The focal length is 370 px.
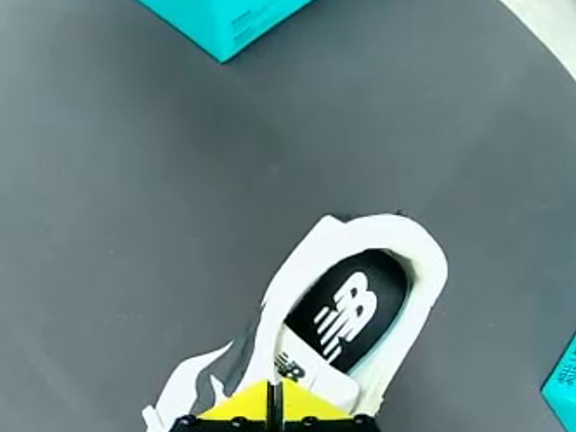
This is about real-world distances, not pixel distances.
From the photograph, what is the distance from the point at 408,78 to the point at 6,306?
1.368 ft

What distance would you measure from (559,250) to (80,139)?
0.460 m

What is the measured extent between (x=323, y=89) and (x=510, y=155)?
0.189 meters

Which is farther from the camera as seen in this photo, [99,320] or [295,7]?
[295,7]

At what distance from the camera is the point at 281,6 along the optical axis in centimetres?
28.0

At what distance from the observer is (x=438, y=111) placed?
0.301 meters

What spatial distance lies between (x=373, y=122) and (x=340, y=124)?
0.094 feet

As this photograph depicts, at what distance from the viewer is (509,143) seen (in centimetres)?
30.3

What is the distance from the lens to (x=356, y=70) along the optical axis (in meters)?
0.302

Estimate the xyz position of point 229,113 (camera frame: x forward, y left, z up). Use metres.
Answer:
(0.287, 0.047, 0.084)

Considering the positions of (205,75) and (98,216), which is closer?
(98,216)

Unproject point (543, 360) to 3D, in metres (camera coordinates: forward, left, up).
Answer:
(0.270, -0.251, -0.133)

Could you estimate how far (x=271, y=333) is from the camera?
17.4 centimetres

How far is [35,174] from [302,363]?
0.906 feet

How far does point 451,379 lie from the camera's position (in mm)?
262

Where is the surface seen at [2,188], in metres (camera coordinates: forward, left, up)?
(0.264, 0.265, 0.033)

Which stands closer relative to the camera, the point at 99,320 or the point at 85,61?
the point at 99,320

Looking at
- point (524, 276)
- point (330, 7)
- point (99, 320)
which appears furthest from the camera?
point (330, 7)

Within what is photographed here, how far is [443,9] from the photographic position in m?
0.326

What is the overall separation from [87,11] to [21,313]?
308mm

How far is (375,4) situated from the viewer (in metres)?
0.318

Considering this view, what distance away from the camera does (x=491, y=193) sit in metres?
0.292

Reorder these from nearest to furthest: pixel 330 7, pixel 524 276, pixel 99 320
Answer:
pixel 99 320 < pixel 524 276 < pixel 330 7
